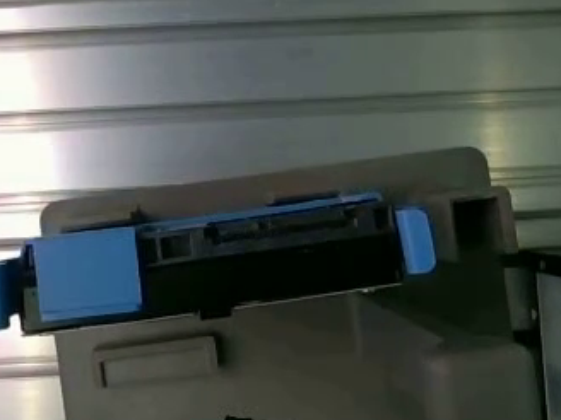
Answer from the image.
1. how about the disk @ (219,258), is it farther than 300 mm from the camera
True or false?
False
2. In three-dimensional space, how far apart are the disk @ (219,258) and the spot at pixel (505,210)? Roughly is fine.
168 mm
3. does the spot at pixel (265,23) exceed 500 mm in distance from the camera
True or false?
False
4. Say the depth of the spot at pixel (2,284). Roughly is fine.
163 mm
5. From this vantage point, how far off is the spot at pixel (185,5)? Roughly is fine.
328 mm
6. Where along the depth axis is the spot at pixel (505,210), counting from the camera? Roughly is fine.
301 mm
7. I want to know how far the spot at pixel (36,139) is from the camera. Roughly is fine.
319 mm
